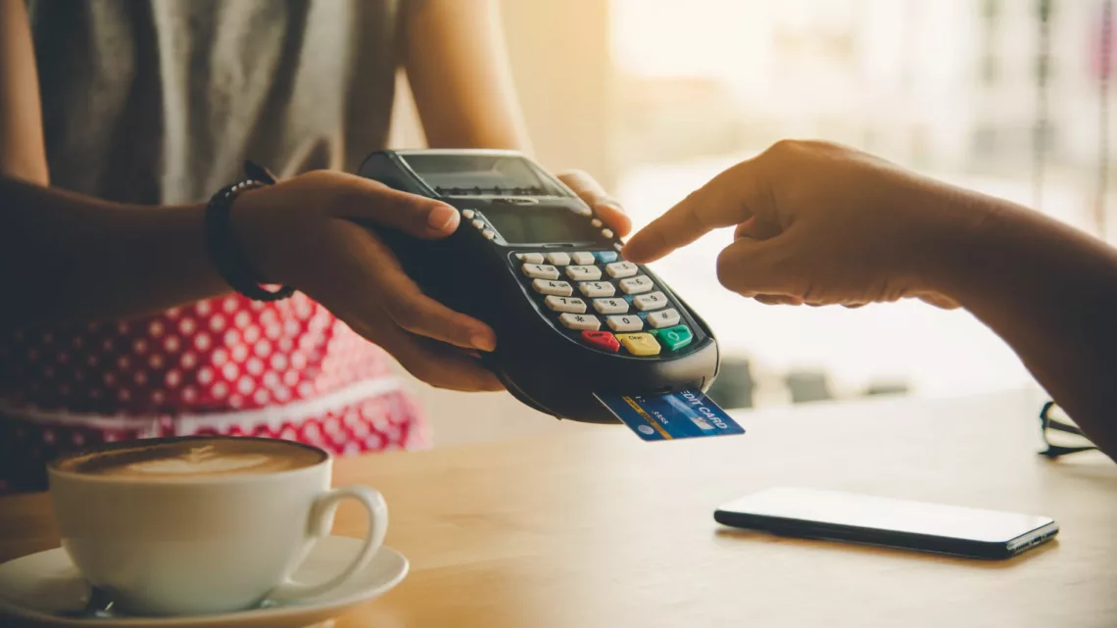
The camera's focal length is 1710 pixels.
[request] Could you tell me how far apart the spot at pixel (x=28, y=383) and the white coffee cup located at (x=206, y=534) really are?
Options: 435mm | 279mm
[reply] 435mm
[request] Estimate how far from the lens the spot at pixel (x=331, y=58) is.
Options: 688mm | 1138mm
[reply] 1138mm
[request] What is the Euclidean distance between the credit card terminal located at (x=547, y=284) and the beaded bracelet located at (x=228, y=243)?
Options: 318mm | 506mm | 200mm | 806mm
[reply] 200mm
